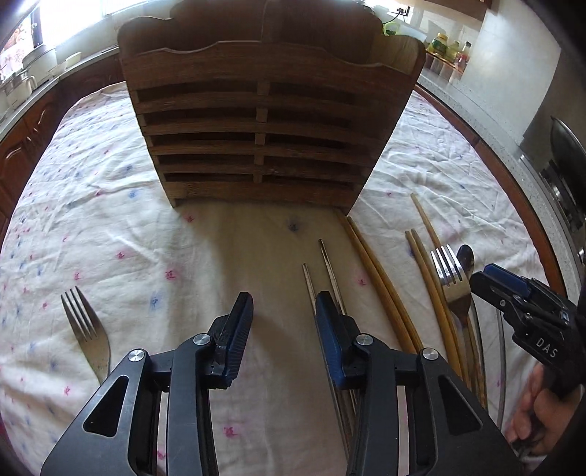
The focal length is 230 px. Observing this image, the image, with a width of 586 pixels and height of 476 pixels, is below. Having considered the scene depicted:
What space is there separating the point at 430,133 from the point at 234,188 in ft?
1.15

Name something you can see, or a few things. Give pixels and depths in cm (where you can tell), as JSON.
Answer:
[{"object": "lone fork", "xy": [85, 329]}, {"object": "metal chopsticks", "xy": [331, 274], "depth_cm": 14.5}]

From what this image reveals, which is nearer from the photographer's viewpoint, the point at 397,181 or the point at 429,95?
the point at 397,181

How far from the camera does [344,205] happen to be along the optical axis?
0.546 ft

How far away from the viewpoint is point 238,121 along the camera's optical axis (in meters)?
0.10

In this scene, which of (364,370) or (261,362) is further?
(261,362)

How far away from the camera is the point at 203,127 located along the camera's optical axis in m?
0.11

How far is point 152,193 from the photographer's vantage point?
0.16 metres

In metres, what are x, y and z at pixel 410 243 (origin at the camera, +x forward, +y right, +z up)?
(0.167, 0.107, -0.003)

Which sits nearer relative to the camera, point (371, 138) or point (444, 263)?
point (371, 138)

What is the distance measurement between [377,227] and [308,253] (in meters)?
0.07

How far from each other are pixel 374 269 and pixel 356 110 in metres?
0.10

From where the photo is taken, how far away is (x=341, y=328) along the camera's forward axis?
86 mm

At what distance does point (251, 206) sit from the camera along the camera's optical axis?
0.543 ft

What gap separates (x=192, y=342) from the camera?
75 millimetres

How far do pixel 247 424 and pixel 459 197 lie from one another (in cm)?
30.7

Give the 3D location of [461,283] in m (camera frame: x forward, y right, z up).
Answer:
(0.134, 0.141, -0.034)

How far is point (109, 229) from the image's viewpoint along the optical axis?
14.1 cm
